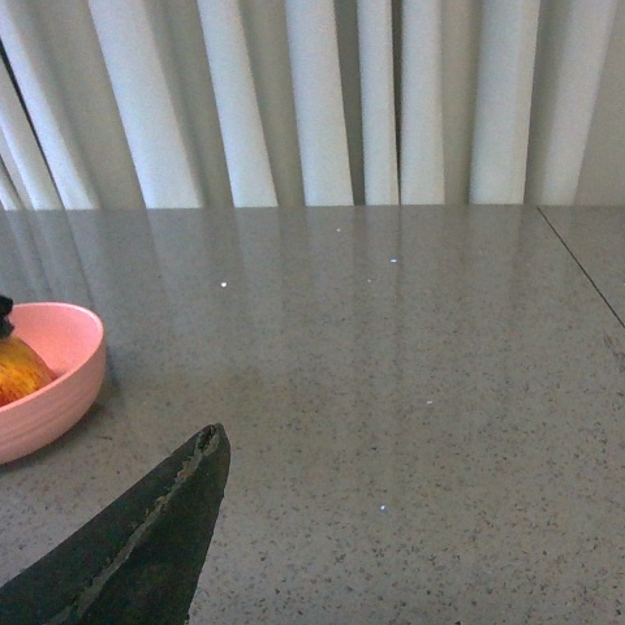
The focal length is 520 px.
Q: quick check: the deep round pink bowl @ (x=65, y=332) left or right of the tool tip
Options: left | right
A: left
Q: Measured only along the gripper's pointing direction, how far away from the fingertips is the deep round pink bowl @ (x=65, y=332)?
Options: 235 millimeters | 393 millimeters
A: 235 millimeters
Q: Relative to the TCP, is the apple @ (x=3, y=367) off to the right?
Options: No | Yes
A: No
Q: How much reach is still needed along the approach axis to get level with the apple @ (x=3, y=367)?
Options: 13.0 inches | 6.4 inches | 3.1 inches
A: 6.4 inches
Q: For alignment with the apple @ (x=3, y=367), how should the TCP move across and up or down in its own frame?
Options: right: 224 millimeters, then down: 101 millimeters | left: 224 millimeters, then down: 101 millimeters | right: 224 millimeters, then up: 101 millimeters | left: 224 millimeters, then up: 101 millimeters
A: left: 224 millimeters, then down: 101 millimeters
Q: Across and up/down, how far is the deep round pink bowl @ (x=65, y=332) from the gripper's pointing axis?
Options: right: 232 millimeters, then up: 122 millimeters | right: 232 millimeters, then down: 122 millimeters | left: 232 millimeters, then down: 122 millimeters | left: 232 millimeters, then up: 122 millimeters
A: left: 232 millimeters, then down: 122 millimeters
